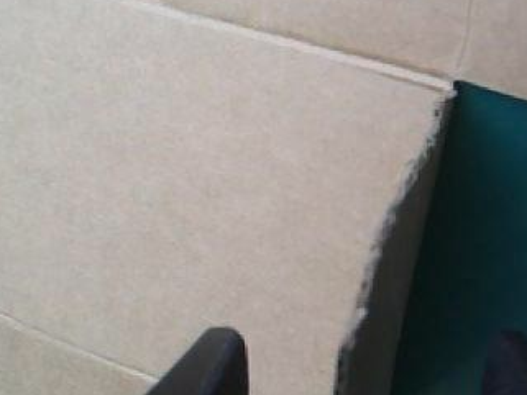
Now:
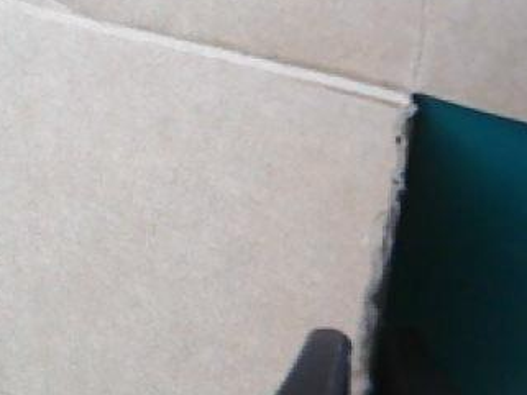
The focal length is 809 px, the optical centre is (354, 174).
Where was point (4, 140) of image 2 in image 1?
[90, 112]
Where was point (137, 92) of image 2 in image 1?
[216, 74]
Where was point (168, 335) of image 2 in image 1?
[223, 287]
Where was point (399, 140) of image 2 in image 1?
[437, 114]
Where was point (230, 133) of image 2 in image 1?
[296, 111]
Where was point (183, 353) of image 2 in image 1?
[235, 303]
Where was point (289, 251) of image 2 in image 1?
[339, 213]
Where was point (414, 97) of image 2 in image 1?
[456, 84]
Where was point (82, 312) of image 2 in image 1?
[146, 267]
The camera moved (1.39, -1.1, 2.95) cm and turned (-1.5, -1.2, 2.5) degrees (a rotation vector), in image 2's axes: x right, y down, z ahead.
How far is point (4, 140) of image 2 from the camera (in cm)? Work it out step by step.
Same point in image 1: (90, 112)
Lens distortion: small
With the camera's turn undone = (90, 112) rotated by (1.5, 1.2, -2.5) degrees = (105, 102)
Parallax in x = 105 - 4 = 101 px
Pixels from centre = 105 - 354 = -249 px
Depth = (focal length * move right - pixels from centre * move ahead) / parallax = (809 * 1.39 - (-249) * 2.95) / 101 = (1124.51 - (-734.55)) / 101 = 1859.06 / 101 = 18.4 cm
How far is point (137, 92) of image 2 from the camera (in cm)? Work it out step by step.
Same point in image 1: (216, 74)
Lens distortion: small
With the camera's turn undone = (216, 74) rotated by (1.5, 1.2, -2.5) degrees = (228, 59)
Parallax in x = 228 - 137 = 91 px
Pixels from centre = 228 - 354 = -126 px
Depth = (focal length * move right - pixels from centre * move ahead) / parallax = (809 * 1.39 - (-126) * 2.95) / 91 = (1124.51 - (-371.7)) / 91 = 1496.21 / 91 = 16.4 cm
